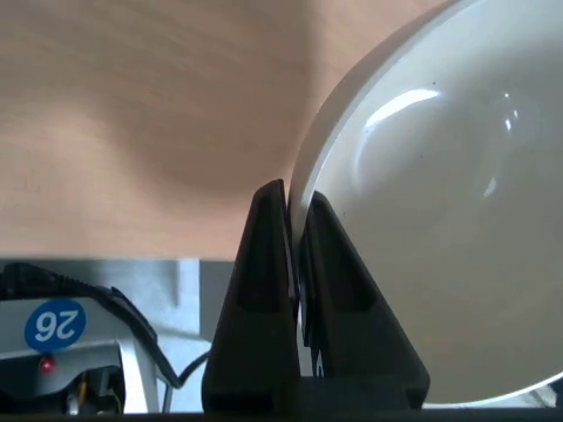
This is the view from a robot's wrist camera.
**Let me know the depth of the large bowl near (475,235).
(1) 0.182 meters (2) 0.375 meters (3) 0.776 meters**
1

**Compute the depth of pixel (8,348) in camera coordinates.
(1) 0.590 meters (2) 1.284 meters (3) 2.792 meters**
1

**how far apart pixel (8,348) and the large bowl near (475,235)
(1) 0.700 meters (2) 0.330 meters (3) 0.156 meters (4) 1.482 meters**
1

